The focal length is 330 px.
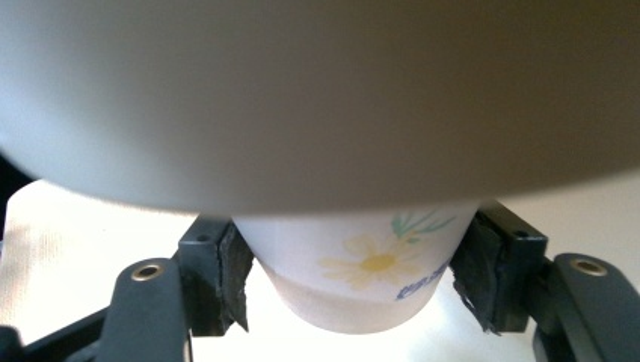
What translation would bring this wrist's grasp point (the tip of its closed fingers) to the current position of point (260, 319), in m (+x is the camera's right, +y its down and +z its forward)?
(-0.044, 0.076, 0.084)

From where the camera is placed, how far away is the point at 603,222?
0.212m

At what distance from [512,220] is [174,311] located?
2.89 inches

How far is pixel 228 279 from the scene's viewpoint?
0.240 ft

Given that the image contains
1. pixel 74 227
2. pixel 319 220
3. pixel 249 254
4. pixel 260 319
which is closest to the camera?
pixel 319 220

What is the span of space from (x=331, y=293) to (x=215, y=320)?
0.086ft

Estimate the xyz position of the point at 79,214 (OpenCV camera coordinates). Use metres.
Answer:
(-0.225, 0.032, 0.305)

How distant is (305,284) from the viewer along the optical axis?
72mm

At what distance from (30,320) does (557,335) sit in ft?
0.971

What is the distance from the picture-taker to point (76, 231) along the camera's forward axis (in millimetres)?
288

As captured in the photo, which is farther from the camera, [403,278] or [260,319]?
[260,319]

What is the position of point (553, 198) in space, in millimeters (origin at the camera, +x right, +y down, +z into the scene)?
(168, 13, 234)

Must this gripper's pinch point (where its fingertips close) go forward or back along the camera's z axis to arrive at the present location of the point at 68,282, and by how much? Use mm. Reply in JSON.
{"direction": "forward", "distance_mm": 130}

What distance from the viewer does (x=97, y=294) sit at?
229mm

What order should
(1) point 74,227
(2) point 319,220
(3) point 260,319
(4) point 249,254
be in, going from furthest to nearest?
(1) point 74,227, (3) point 260,319, (4) point 249,254, (2) point 319,220

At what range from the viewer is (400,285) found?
71 mm

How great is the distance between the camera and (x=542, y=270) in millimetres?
70

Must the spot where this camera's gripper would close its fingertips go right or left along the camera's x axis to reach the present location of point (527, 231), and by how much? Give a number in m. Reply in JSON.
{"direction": "right", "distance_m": 0.037}

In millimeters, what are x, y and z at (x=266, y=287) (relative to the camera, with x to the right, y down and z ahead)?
(-34, 69, 212)

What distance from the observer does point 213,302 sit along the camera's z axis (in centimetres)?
7.1

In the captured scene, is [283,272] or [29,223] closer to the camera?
[283,272]

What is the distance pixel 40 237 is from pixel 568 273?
1.226 feet

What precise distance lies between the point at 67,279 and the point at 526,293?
0.296 metres

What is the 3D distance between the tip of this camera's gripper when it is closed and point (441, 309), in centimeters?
9.4

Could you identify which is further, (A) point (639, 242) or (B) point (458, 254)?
(A) point (639, 242)

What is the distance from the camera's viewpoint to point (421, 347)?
0.158 metres
